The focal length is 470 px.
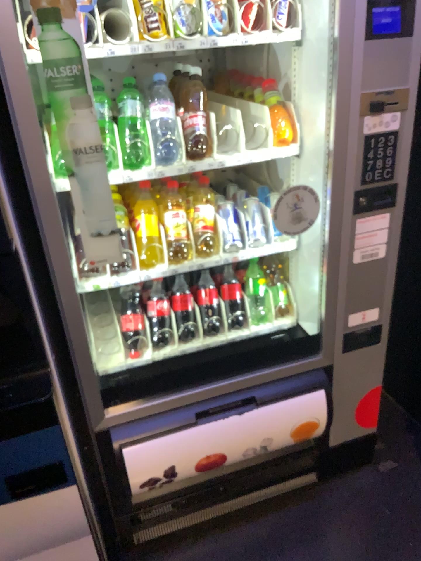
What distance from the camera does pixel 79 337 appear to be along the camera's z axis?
111cm

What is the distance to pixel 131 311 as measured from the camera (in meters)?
1.58

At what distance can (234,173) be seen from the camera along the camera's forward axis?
1.69m

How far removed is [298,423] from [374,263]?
1.62 ft

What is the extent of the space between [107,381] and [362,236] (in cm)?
76

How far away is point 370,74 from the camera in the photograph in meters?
1.08

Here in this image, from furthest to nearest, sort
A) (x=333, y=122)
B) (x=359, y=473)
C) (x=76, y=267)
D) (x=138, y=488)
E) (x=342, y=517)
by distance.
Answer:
(x=359, y=473), (x=342, y=517), (x=138, y=488), (x=76, y=267), (x=333, y=122)

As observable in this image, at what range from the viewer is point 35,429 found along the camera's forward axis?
101cm

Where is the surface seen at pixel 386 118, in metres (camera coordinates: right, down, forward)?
(0.41, -0.36, 1.10)

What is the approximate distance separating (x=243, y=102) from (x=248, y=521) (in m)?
1.28

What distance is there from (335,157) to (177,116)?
0.41m

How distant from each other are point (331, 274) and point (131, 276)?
1.71 ft

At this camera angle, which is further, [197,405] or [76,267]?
[197,405]

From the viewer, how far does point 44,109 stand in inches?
35.0

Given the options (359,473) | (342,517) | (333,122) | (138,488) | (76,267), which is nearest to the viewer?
(333,122)

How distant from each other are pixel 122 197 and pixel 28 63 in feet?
1.83

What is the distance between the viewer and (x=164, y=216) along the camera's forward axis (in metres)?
1.29

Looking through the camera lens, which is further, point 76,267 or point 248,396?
point 248,396

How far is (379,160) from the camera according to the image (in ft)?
3.69

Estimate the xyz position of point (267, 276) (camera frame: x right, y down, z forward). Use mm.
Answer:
(187, 6, 1533)

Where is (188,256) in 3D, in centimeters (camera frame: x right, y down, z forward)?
(-6, -5, 129)

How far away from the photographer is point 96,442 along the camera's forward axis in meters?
1.28

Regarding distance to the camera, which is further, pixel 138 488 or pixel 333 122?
pixel 138 488
